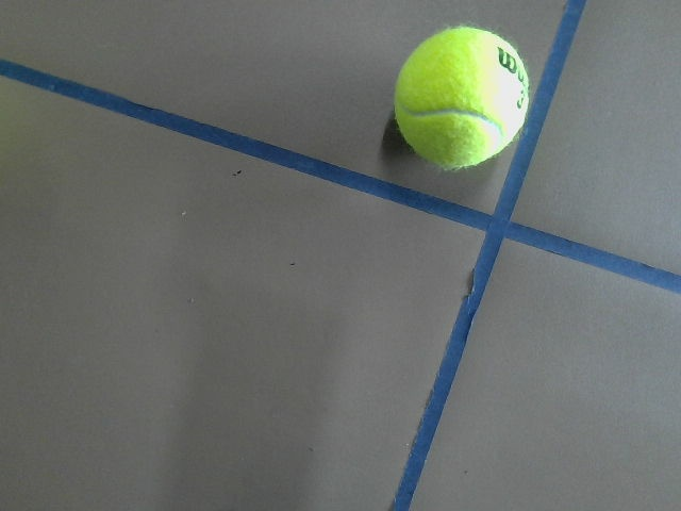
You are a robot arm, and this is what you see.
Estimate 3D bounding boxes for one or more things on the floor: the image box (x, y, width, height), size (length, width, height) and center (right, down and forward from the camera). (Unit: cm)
yellow tennis ball: [395, 27, 134, 143], [6.3, 6.2, 6.4], [6.0, -7.8, 26.0] cm

